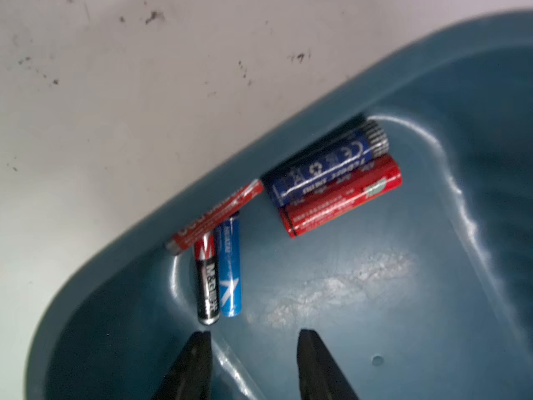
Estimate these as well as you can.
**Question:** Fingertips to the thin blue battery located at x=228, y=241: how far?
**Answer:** 39 mm

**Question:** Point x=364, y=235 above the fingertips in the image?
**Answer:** yes

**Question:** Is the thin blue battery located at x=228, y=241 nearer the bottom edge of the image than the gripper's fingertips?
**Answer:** no

